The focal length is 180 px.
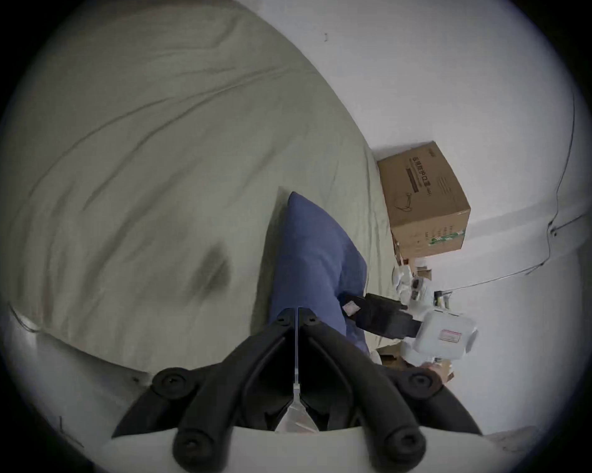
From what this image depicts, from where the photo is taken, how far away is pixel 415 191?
88.7 centimetres

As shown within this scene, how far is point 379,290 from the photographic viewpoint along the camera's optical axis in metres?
0.495

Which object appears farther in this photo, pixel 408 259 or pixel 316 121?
pixel 408 259

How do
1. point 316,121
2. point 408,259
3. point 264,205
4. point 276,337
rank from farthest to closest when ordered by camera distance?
point 408,259
point 316,121
point 264,205
point 276,337

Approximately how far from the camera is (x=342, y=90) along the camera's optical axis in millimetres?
768

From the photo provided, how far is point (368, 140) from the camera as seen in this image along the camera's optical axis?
104.6 cm

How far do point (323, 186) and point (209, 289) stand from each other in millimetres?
270

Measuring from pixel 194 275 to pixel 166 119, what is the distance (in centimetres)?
15.4

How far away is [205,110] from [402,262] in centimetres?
139.3

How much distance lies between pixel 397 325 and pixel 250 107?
369 mm

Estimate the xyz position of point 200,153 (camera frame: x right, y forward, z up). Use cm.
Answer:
(-9.5, 14.8, 8.3)

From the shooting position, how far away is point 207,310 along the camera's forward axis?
0.128 metres

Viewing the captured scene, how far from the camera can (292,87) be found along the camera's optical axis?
0.345 m

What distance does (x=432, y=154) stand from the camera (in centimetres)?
88.3

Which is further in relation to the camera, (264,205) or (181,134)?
(264,205)

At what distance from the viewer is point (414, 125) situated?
849 millimetres

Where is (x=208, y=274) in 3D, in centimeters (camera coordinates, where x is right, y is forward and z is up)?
(-7.4, 13.7, -3.2)

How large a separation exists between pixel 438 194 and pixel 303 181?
3.121 ft

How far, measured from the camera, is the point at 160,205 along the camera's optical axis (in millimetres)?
114

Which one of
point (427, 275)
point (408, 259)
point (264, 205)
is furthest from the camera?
point (427, 275)

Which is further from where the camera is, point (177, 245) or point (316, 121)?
point (316, 121)

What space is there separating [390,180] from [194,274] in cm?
122.7

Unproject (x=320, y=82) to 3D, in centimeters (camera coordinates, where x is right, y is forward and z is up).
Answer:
(11.2, 61.2, 71.4)
